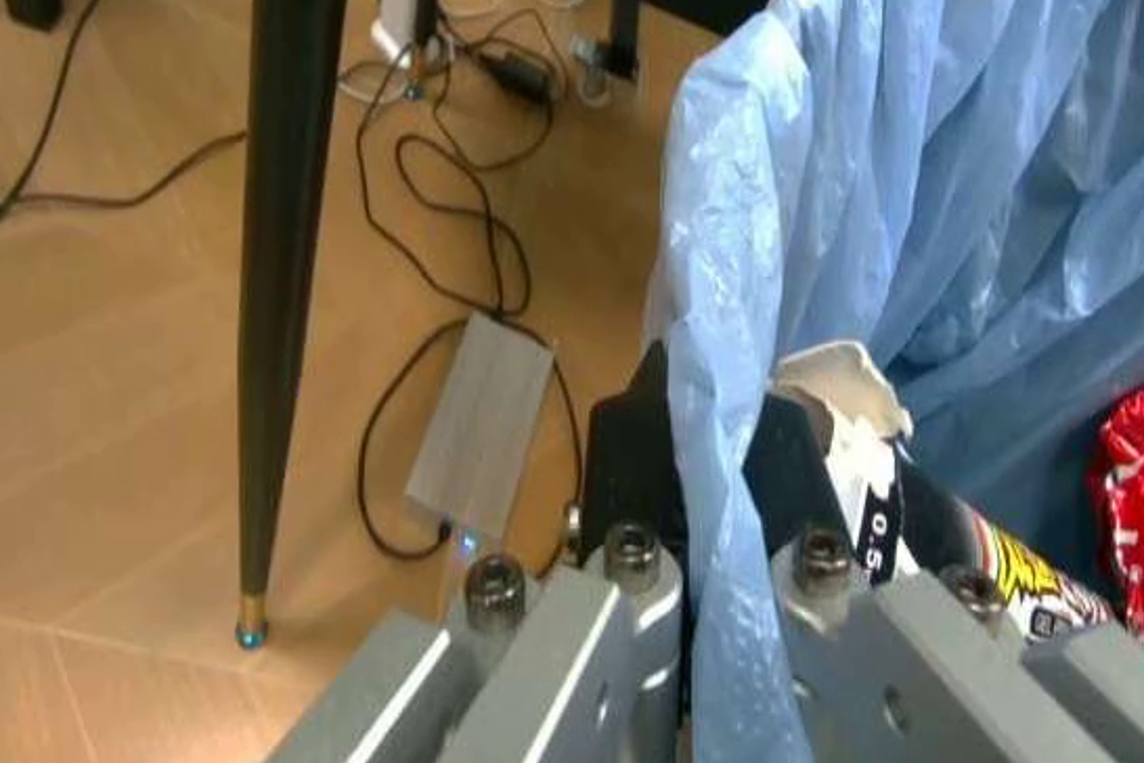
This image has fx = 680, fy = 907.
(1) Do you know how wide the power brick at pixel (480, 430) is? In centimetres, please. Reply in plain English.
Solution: Width-wise, the power brick at pixel (480, 430) comes in at 12.9cm.
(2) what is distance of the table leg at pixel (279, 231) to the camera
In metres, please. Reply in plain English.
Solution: The depth of the table leg at pixel (279, 231) is 0.424m.
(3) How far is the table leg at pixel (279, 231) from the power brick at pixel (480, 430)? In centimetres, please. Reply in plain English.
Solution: The distance of the table leg at pixel (279, 231) from the power brick at pixel (480, 430) is about 51.3cm.
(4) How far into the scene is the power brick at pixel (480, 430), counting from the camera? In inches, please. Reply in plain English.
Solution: Relative to the camera, the power brick at pixel (480, 430) sits at a depth of 36.3in.
